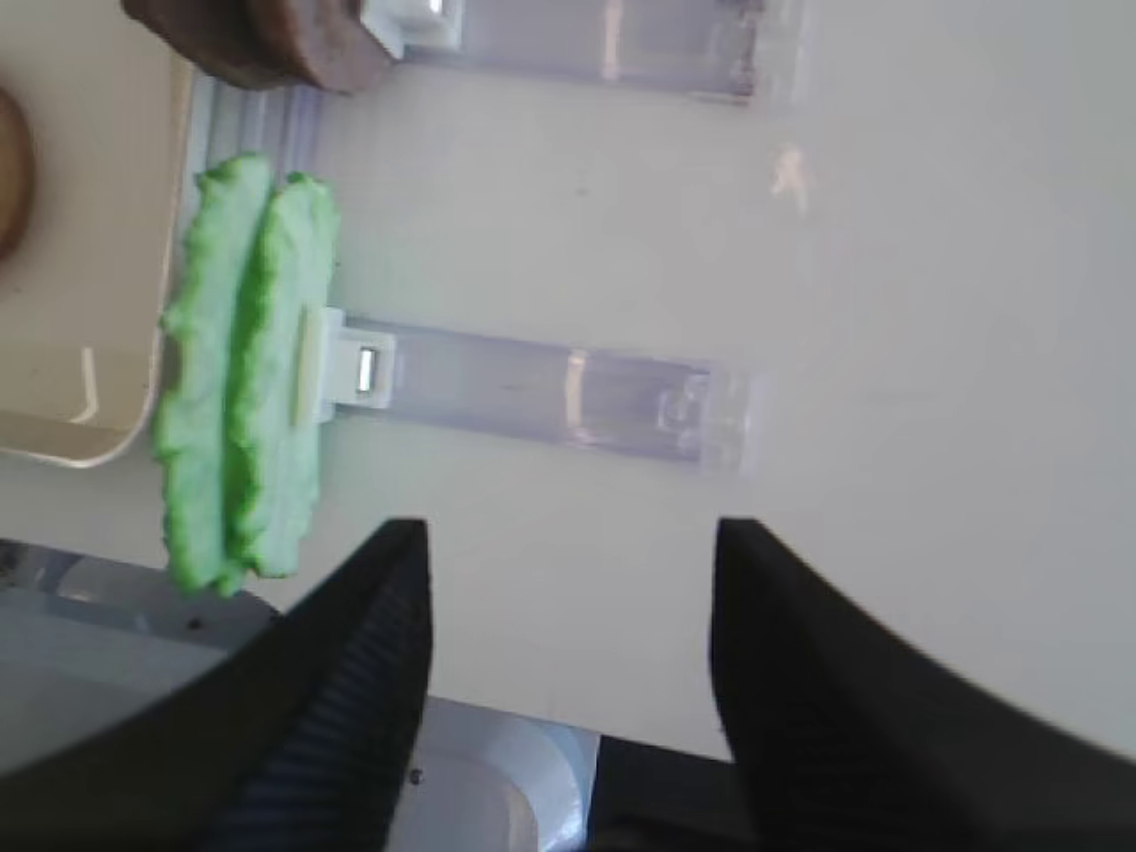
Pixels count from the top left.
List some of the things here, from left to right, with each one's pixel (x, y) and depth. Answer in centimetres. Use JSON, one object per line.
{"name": "brown round object", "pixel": [16, 155], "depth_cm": 30.9}
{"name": "beige plastic tray", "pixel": [82, 299], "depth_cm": 32.0}
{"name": "green fuzzy strip", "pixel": [190, 433], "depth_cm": 19.4}
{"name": "green fuzzy strip", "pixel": [276, 457], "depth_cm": 23.4}
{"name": "brown round object", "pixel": [325, 43], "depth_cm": 24.6}
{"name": "clear plastic container", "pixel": [698, 414], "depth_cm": 29.7}
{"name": "clear plastic container", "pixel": [739, 50], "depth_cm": 29.2}

